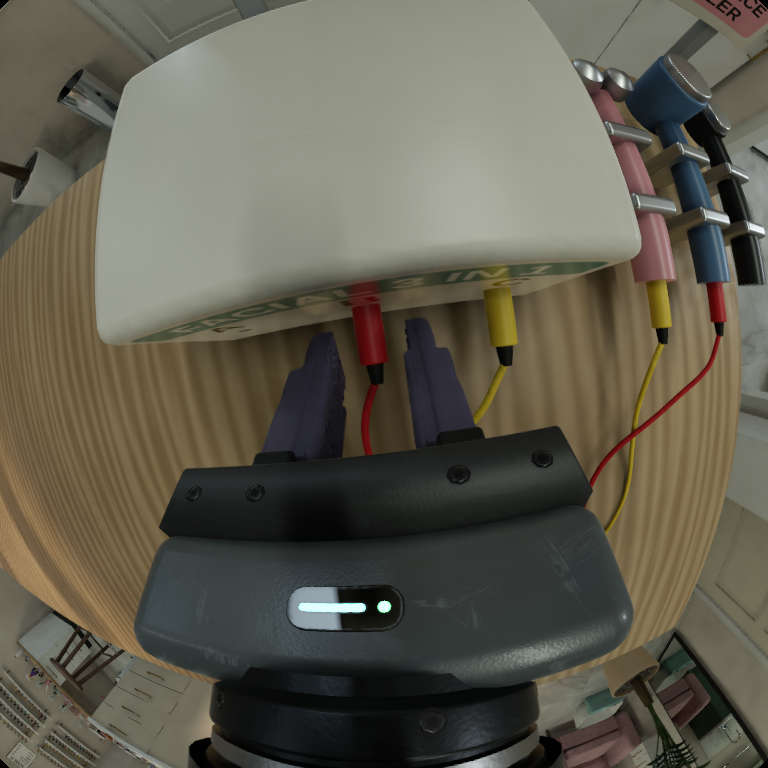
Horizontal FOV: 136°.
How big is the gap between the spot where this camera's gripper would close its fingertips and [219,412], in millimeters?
139

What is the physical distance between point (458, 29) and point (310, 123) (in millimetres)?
74

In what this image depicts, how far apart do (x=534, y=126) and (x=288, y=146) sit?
0.258 feet

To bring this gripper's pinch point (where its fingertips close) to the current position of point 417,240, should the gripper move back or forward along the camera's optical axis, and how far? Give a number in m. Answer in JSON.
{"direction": "back", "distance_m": 0.072}

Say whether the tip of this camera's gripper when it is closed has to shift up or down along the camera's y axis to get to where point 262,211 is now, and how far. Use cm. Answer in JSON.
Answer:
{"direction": "up", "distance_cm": 3.5}

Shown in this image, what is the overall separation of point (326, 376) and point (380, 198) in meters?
0.064

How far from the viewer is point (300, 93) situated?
0.075 m

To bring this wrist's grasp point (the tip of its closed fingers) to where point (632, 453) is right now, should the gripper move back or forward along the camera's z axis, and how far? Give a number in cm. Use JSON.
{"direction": "forward", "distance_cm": 3.7}

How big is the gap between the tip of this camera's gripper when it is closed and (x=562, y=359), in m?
0.136

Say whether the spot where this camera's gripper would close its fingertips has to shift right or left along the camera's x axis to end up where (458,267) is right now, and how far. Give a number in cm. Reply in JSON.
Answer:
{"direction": "right", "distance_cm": 2.7}

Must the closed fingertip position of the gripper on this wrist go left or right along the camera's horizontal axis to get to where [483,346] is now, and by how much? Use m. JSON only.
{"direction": "right", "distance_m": 0.069}

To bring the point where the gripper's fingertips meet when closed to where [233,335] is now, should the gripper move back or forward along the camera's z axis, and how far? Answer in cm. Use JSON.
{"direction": "forward", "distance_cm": 2.0}

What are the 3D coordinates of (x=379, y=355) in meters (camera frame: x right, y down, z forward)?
(-0.002, -0.013, 0.149)

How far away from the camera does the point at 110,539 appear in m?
0.251

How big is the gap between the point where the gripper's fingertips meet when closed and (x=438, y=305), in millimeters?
70

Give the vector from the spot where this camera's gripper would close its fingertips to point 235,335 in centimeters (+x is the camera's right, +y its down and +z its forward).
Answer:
(-8.2, -1.3, 2.2)

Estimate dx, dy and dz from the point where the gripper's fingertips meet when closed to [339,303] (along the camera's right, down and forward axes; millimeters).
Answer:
(-13, -17, -24)

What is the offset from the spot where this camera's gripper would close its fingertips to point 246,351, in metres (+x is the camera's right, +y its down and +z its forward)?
(-0.091, -0.007, 0.058)

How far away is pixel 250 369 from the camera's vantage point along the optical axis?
21.2 cm

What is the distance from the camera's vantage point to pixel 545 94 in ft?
0.229
